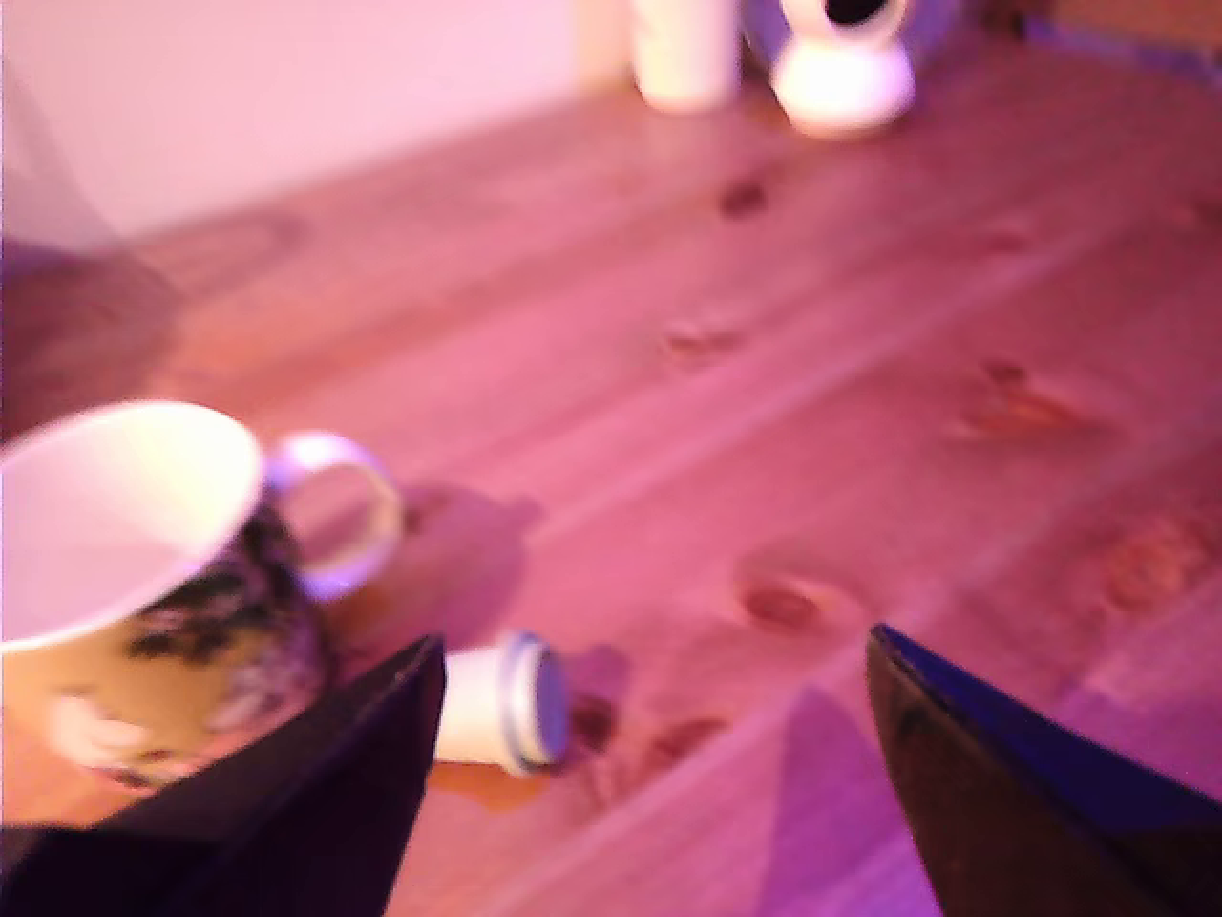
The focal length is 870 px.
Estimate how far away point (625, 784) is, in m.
0.229
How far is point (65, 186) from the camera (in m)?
0.481
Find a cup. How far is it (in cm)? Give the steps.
Position in the image: (506, 696)
Edge pixels: (499, 765), (514, 632)
Apparent size = sqrt((514 - 499)^2 + (765 - 632)^2) = 134 px
True size ≈ 3.3 cm
Distance from the camera = focal length * true size / apparent size = 870 * 3.3 / 134 = 21.4 cm
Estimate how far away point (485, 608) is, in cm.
27.9
